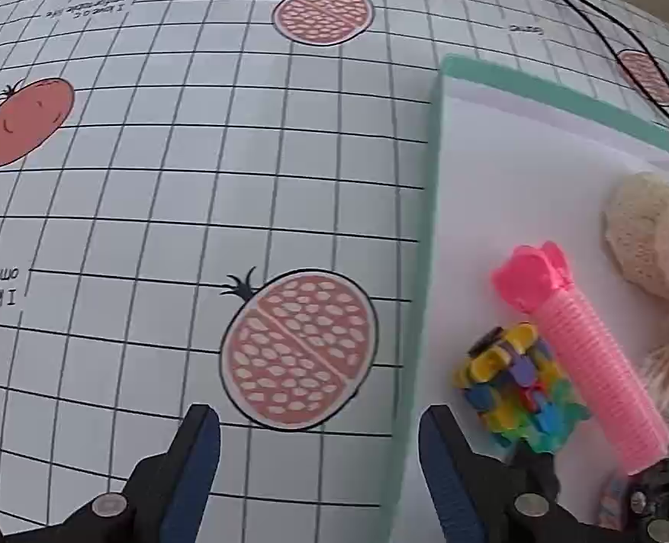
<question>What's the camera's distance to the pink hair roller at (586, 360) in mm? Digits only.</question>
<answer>174</answer>
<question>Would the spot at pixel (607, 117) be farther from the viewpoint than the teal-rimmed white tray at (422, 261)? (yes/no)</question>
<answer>yes</answer>
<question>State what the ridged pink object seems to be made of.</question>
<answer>It seems to be made of plastic.</answer>
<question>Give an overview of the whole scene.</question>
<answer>A white surface with a black grid and printed fruit drawings fills the left side, and a white tray with a teal rim sits on the right. The tray holds a ridged pink tube-shaped item, a multicoloured cluster of small pieces and a beige rounded object. Two dark gripper fingers reach in from the bottom.</answer>
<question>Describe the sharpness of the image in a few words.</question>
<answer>Slightly soft and grainy.</answer>
